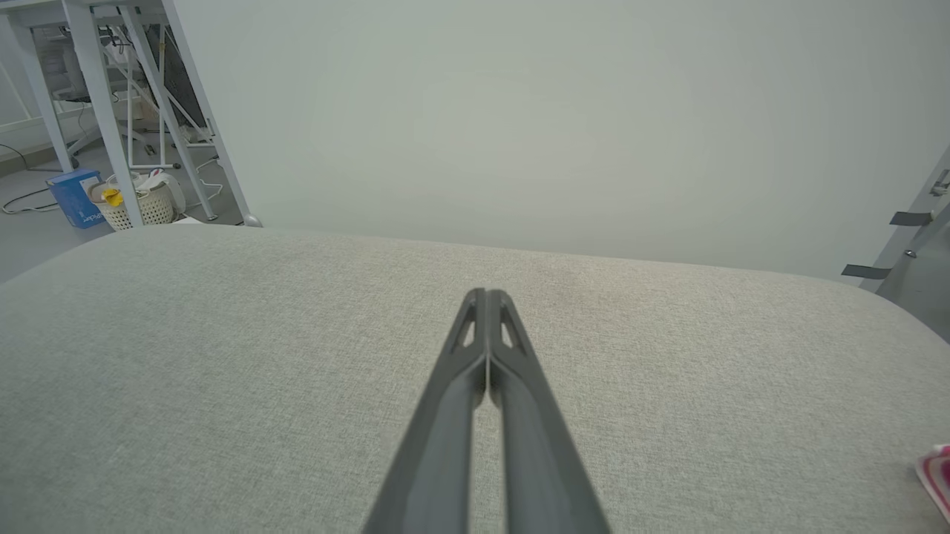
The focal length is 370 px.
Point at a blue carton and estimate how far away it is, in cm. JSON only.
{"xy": [70, 184], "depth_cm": 117.6}
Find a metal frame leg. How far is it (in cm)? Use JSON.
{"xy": [133, 27], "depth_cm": 98.8}
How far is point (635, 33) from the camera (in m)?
0.428
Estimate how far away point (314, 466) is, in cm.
20.1
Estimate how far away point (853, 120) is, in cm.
41.4
